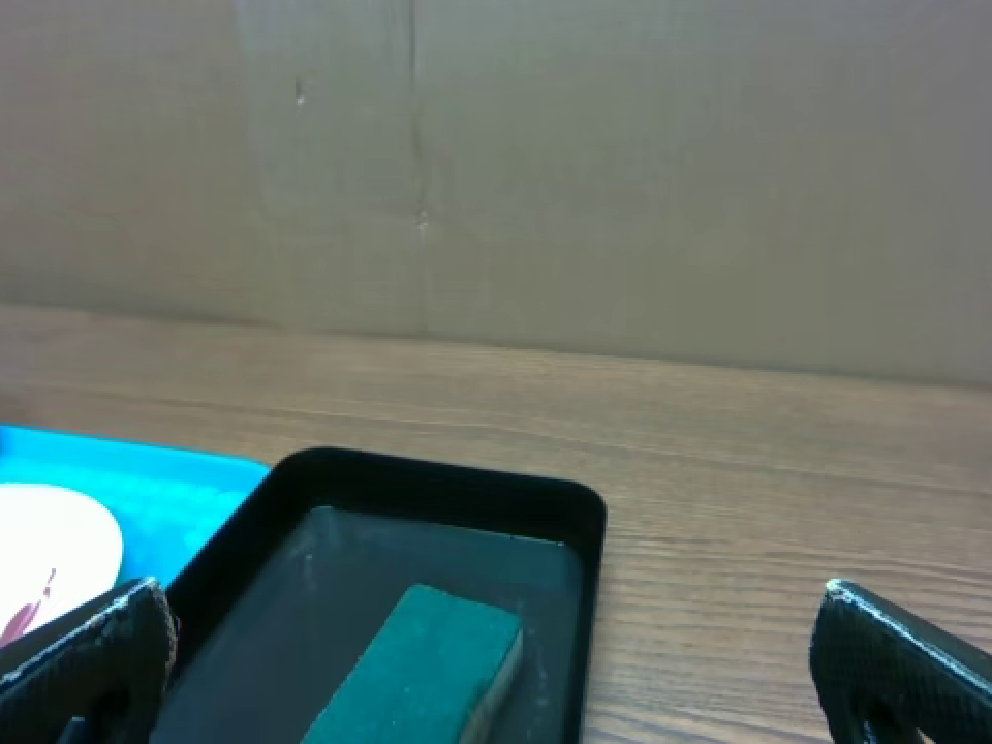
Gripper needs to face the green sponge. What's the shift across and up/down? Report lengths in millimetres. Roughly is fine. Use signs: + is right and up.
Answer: [-26, -151]
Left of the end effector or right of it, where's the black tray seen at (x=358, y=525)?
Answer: left
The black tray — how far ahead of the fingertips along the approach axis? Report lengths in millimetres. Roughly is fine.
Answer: 249
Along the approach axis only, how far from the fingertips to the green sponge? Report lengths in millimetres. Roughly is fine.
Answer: 113
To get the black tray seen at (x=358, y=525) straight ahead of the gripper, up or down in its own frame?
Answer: down
